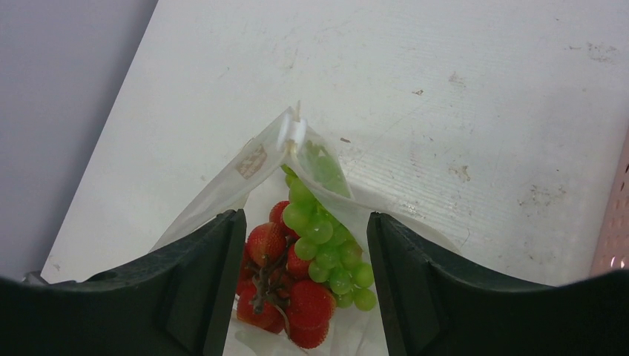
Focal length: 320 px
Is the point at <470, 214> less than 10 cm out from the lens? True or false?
False.
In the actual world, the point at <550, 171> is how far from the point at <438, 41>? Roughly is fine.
17 cm.
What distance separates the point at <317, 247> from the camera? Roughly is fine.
24 cm.
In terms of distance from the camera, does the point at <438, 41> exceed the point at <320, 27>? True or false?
False.
